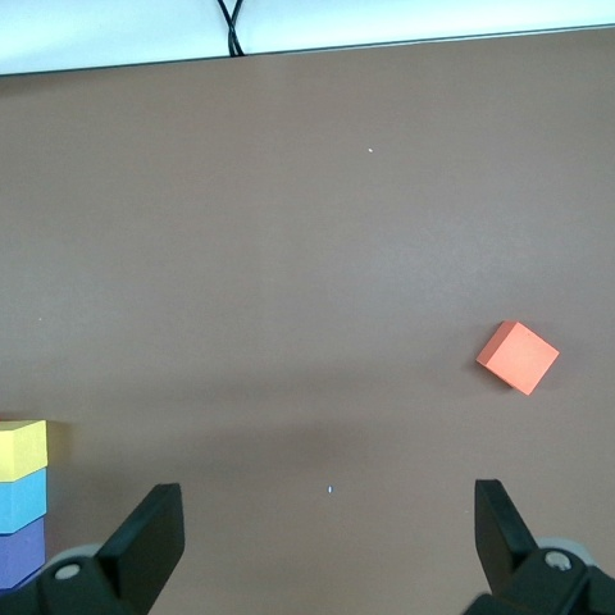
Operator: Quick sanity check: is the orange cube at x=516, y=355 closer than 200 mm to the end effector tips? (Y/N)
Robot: N
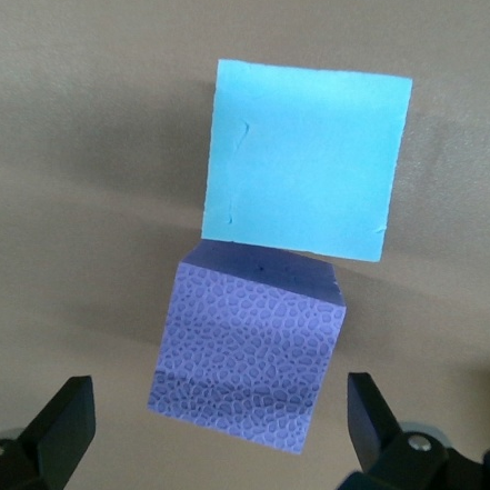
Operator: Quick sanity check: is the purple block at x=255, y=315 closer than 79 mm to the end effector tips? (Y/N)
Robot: Y
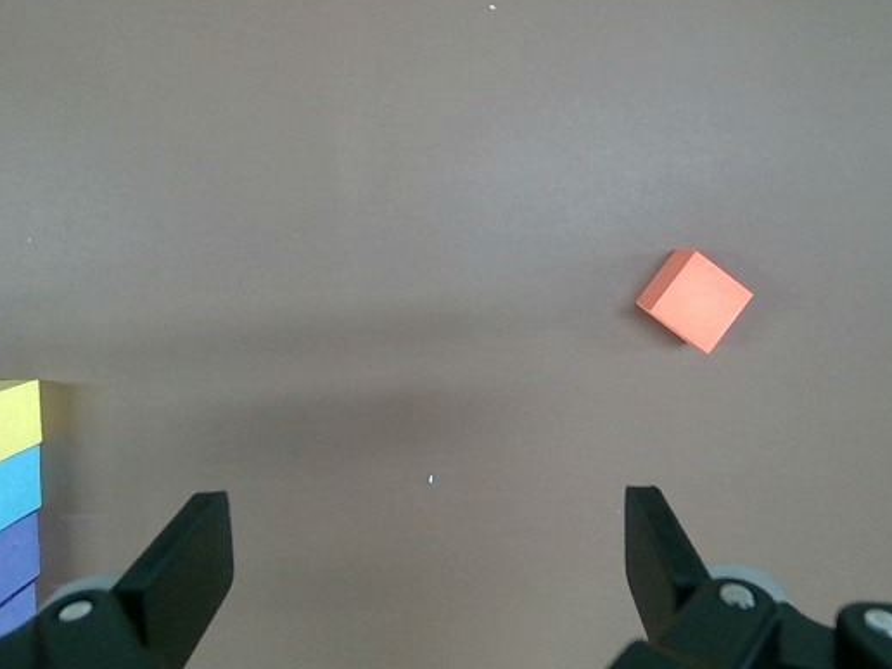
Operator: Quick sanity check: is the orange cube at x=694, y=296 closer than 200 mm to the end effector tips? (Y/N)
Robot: N
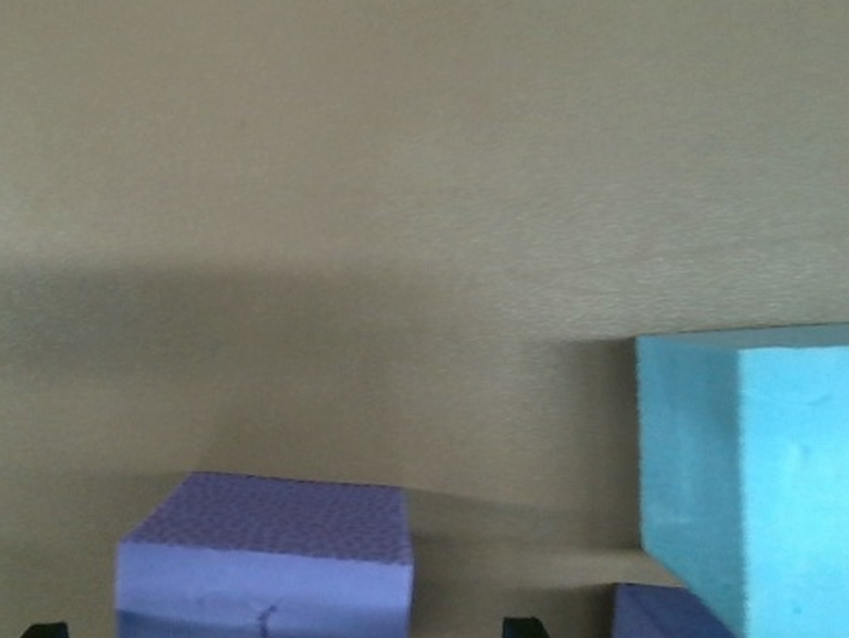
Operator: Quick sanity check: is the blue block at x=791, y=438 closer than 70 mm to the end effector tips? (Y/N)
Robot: N
